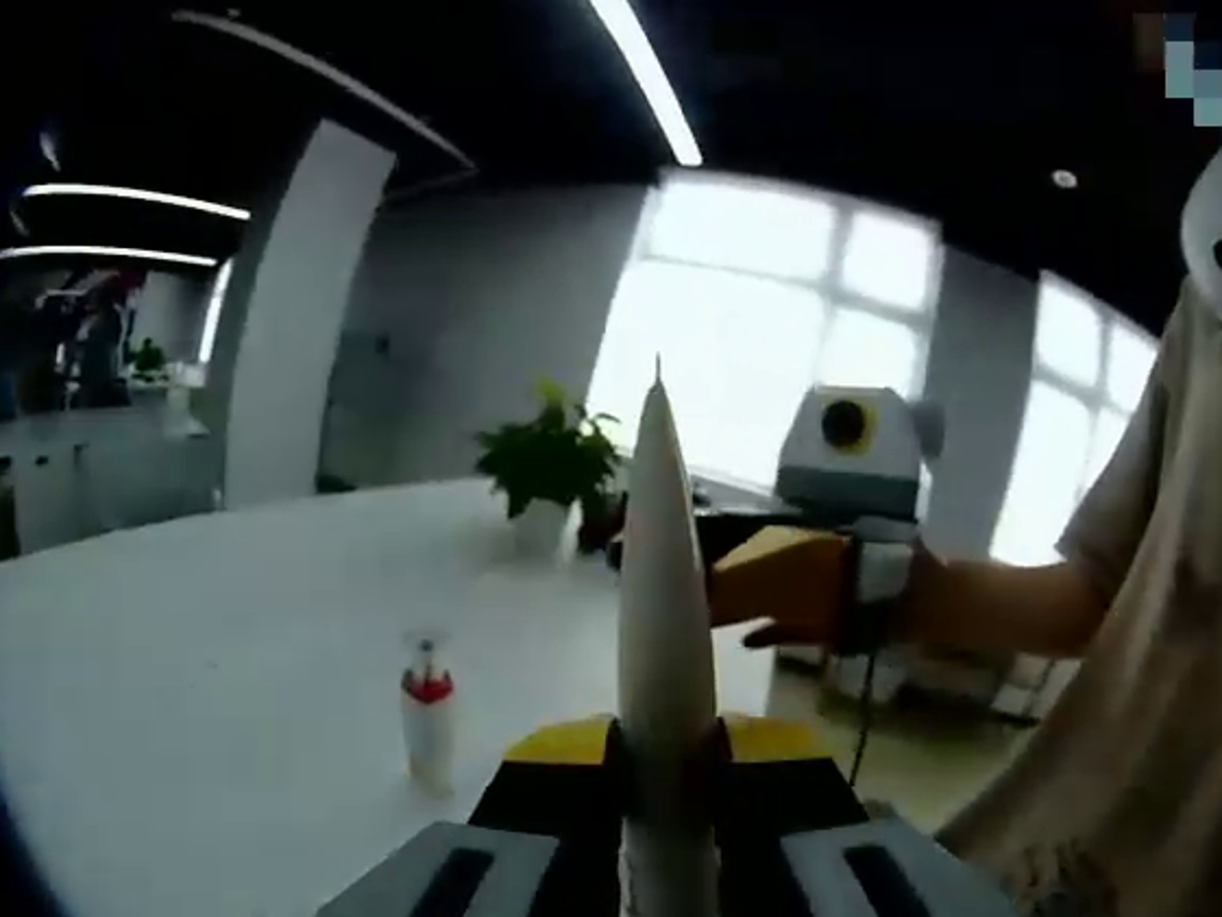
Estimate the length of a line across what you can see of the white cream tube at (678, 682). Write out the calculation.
Actual size ≈ 2.1 cm
Edge pixels: (619, 682), (713, 682)
Size in pixels = 713 - 619 = 94 px
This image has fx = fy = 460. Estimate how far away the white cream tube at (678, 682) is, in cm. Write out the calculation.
Distance = focal length · actual size / size in pixels = 460 · 2.1 / 94 = 10.3 cm
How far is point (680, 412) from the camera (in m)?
2.391
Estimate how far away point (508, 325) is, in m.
2.504
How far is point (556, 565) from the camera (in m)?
1.028
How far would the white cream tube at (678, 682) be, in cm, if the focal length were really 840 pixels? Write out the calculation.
Distance = focal length · actual size / size in pixels = 840 · 2.1 / 94 = 18.8 cm
